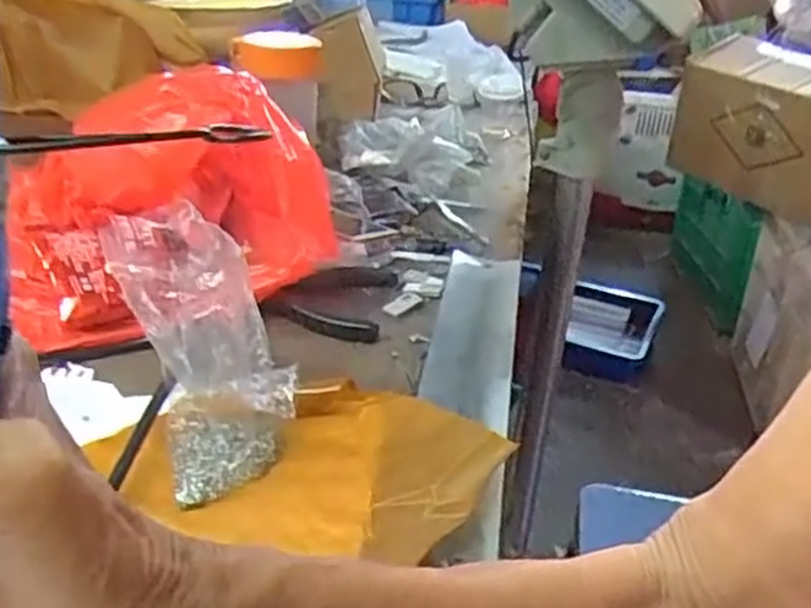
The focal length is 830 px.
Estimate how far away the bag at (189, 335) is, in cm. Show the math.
Opposite edges: (169, 206), (250, 482)
Actual size ≈ 14.4 cm
Size in the image = √((250 − 169)² + (482 − 206)²) = 288 px
Depth = focal length × actual size / size in the image = 830 × 14.4 / 288 = 41.5 cm
